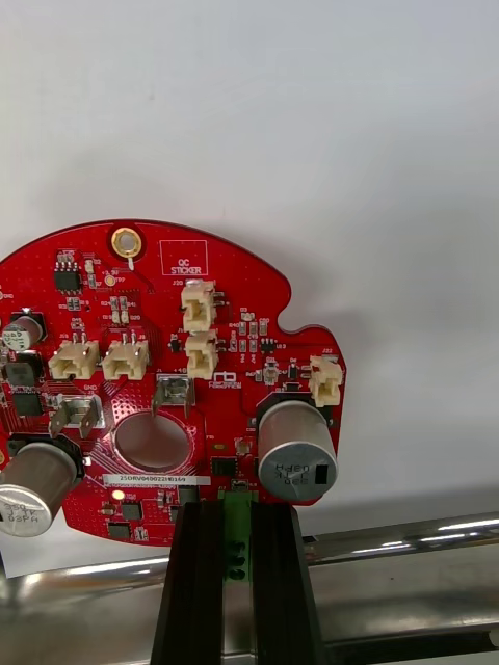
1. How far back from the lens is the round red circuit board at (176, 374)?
Around 9.6 centimetres
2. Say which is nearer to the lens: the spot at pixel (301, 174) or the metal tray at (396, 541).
The spot at pixel (301, 174)
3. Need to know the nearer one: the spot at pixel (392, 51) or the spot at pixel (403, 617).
The spot at pixel (392, 51)
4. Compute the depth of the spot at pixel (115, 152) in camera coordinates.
Around 9.5 centimetres
